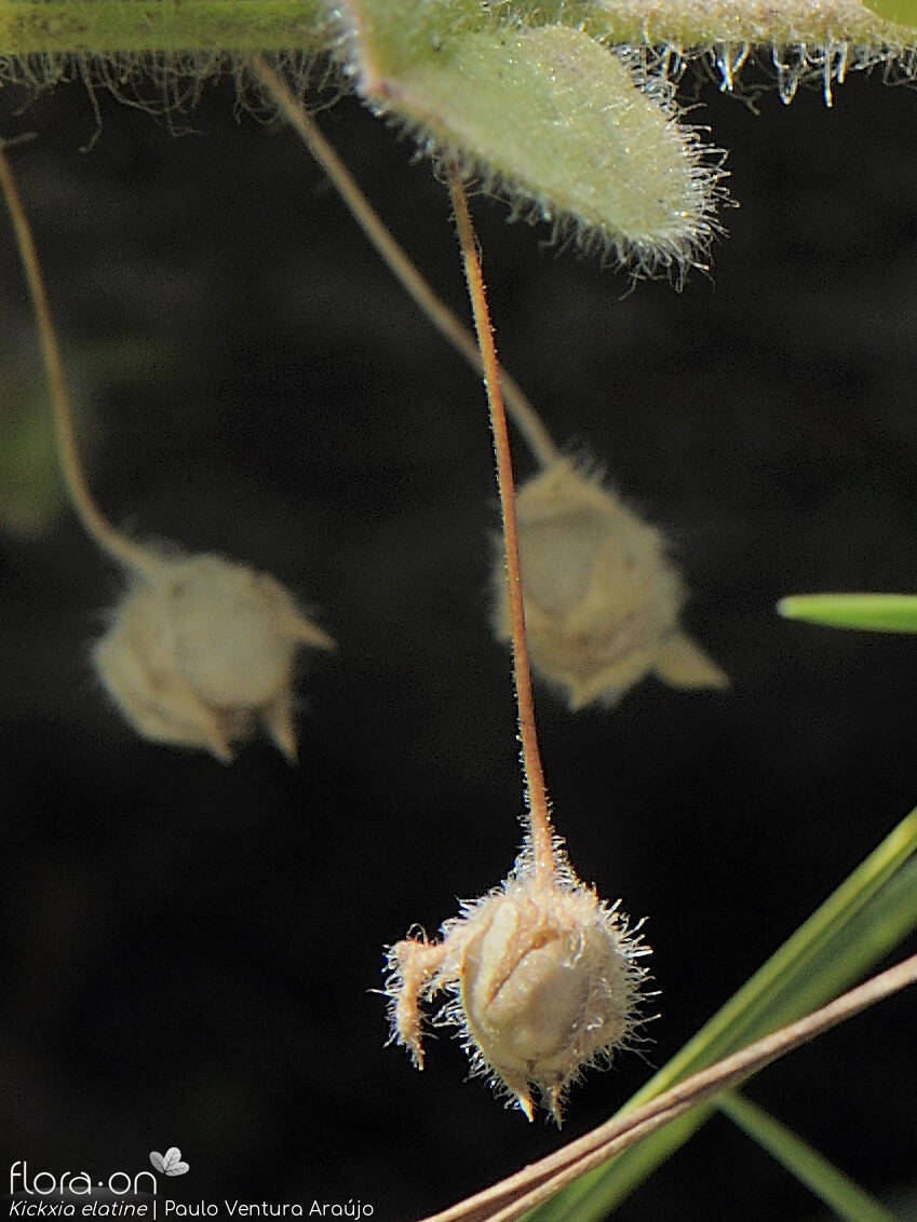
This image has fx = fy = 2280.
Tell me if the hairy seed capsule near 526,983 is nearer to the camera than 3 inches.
Yes.
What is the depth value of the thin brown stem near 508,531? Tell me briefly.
About 2.0 inches from the camera.
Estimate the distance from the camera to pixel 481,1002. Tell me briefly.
2.0 inches.
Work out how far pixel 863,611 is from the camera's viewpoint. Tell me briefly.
2.0 inches.
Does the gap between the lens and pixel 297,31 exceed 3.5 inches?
No.
